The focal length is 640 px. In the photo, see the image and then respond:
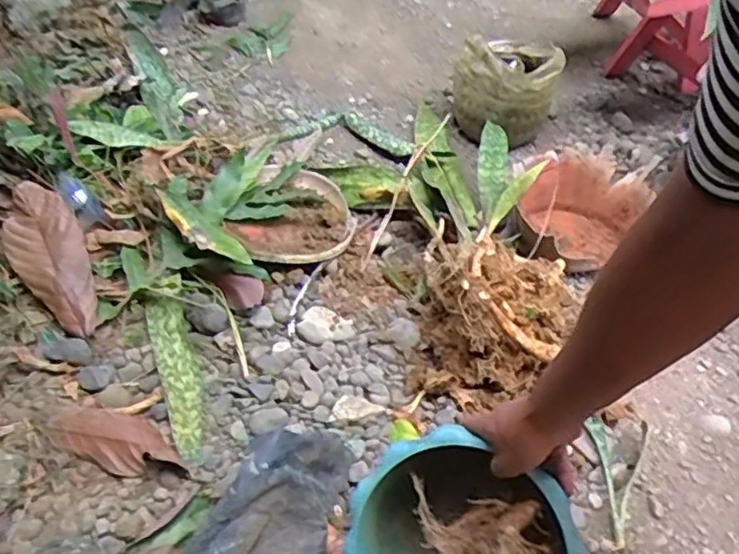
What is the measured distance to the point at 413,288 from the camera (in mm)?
1036

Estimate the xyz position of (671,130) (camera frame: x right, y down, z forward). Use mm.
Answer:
(648, -314, 1374)

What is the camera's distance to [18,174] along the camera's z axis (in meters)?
1.247

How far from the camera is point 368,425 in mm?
851

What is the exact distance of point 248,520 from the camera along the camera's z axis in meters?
0.643

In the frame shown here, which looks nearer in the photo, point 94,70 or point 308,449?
point 308,449

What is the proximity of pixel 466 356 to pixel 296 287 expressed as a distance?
0.990ft

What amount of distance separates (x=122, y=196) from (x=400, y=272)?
0.523m

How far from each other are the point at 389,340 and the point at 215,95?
2.636ft

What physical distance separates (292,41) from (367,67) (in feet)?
0.732

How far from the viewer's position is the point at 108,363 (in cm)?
92.1

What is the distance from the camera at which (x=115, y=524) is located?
752 mm

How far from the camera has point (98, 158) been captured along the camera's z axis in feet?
3.843

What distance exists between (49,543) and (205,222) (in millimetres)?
505

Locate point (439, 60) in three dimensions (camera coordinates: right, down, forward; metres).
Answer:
(0.164, -0.511, 1.509)

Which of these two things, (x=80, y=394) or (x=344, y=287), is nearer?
(x=80, y=394)

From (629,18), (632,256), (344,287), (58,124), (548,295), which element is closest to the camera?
(632,256)

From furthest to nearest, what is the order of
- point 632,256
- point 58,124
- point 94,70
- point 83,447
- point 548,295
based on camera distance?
point 94,70 → point 58,124 → point 548,295 → point 83,447 → point 632,256

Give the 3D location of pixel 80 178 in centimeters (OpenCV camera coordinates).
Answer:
(-50.3, -17.1, 111.3)

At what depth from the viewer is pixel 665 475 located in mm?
802

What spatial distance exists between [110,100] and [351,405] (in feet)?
2.982

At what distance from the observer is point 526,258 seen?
94.7 centimetres

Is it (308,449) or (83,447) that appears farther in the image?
(83,447)
